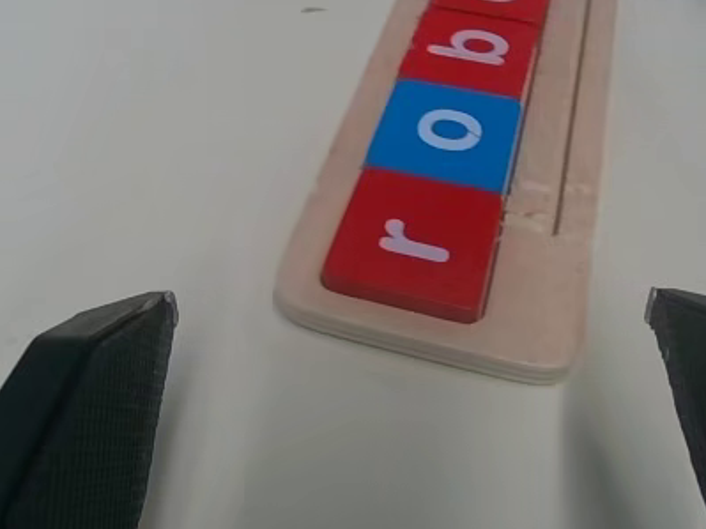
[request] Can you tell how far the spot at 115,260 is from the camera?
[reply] 5.7 inches
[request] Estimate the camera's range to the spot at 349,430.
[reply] 4.9 inches
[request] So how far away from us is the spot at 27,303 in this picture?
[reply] 5.5 inches
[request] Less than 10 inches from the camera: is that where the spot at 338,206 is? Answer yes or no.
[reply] Yes
